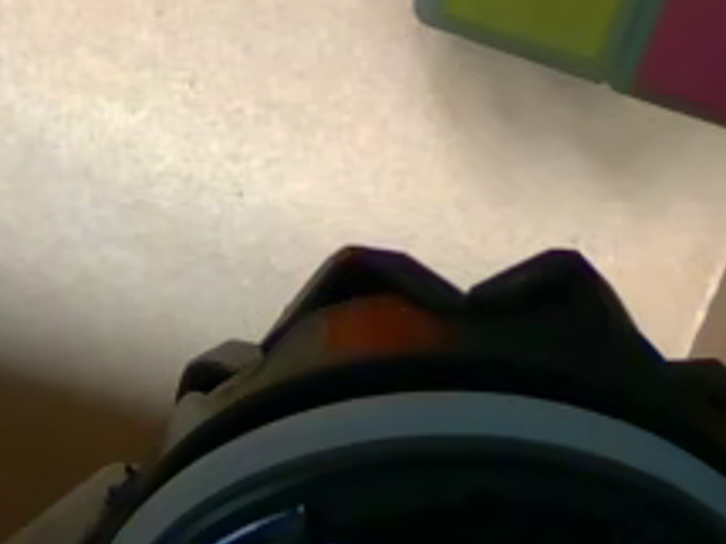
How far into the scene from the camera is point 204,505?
72 mm

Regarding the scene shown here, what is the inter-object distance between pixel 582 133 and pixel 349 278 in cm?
7.6

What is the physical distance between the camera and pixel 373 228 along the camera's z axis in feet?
0.538

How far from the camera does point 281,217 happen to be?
0.540 ft

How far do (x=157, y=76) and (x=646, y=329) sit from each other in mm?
82

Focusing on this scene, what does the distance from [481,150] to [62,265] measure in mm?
66

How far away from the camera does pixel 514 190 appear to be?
0.160m

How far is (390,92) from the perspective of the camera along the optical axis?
156 mm

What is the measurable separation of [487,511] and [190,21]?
0.338 ft

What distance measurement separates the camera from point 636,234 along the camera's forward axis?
16.1 centimetres

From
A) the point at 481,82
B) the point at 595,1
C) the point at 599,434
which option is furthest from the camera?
the point at 481,82

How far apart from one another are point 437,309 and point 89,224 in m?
0.095

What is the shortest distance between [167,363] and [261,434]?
0.344 feet

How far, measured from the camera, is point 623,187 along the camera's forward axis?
159 mm

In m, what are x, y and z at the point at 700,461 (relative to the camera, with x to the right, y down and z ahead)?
(0.023, 0.013, 0.073)

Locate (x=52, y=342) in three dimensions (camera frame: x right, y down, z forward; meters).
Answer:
(-0.047, 0.011, 0.176)

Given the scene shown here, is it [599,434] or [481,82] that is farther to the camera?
[481,82]

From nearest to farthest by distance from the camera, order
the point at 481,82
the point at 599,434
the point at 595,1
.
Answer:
the point at 599,434 < the point at 595,1 < the point at 481,82

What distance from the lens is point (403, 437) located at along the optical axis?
0.071 metres

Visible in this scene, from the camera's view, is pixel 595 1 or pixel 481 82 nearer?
pixel 595 1

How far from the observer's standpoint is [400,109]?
0.515 ft

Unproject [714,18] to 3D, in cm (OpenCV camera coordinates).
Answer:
(3.1, -2.2, 9.3)
